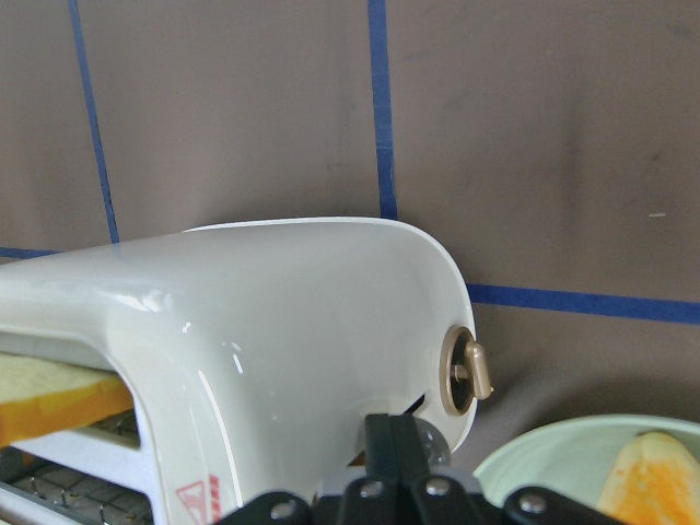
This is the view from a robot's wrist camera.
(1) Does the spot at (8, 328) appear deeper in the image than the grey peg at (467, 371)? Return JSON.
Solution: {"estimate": false}
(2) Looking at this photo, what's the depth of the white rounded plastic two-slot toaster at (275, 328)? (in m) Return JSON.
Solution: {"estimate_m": 0.150}
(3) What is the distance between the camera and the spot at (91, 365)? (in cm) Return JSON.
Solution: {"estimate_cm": 17.1}
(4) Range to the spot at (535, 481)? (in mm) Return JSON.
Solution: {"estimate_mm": 266}
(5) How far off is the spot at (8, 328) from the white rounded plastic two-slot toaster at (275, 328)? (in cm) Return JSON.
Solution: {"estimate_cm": 10.7}
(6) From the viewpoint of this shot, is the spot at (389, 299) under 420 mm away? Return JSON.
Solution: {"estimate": true}
